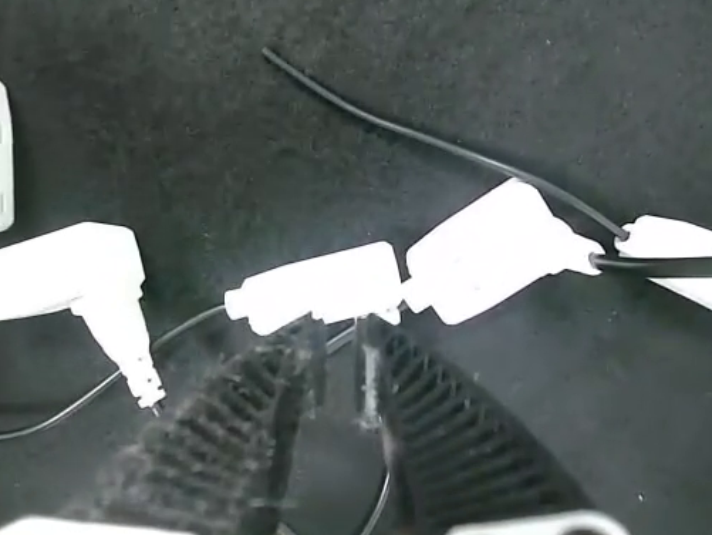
Let me know the depth of the spot at pixel x=203, y=282.
=> 9.0 in
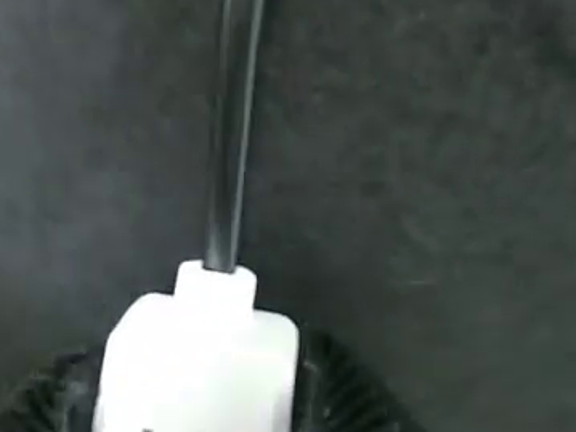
Let me know the depth of the spot at pixel x=494, y=339.
=> 5.0 in
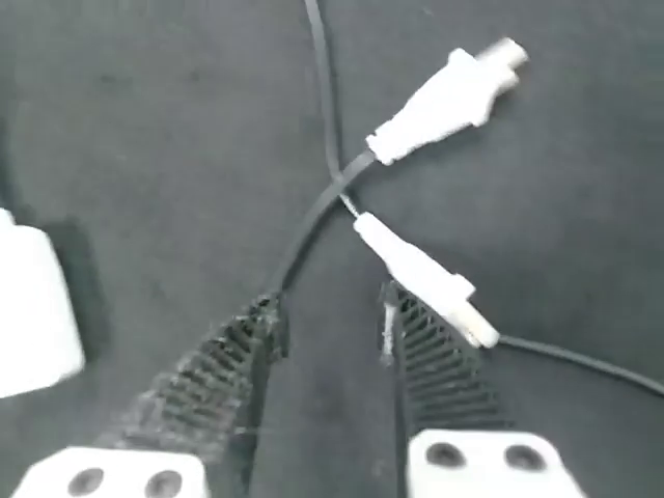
Let me know the depth of the spot at pixel x=51, y=84.
=> 6.4 in
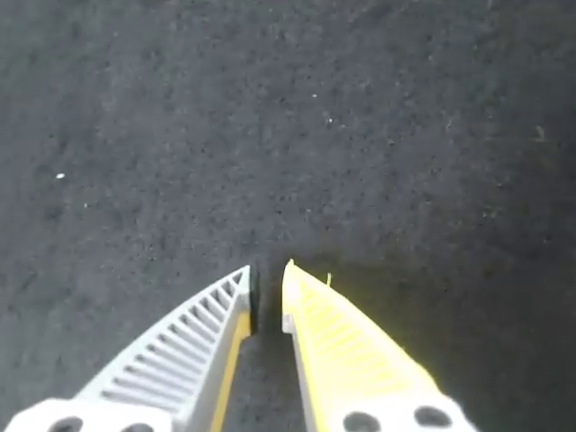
Let me know the depth of the spot at pixel x=235, y=115.
=> 5.4 in
